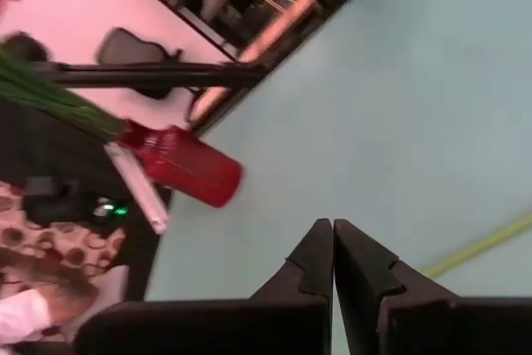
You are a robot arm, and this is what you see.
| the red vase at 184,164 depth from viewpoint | 31 cm |
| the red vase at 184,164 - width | 5 cm |
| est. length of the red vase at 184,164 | 12 cm |
